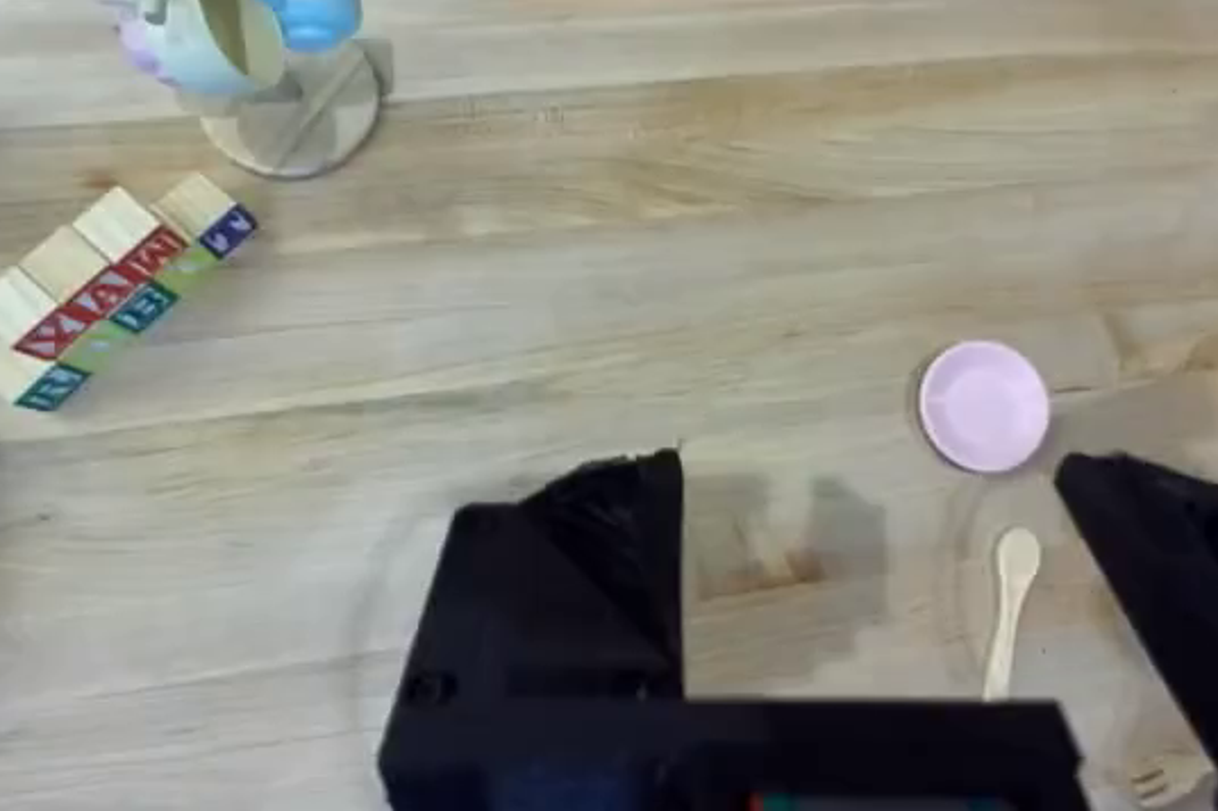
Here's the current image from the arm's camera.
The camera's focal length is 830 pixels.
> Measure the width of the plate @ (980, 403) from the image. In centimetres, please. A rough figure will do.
7
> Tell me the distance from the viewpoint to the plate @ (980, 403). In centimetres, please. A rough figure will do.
40
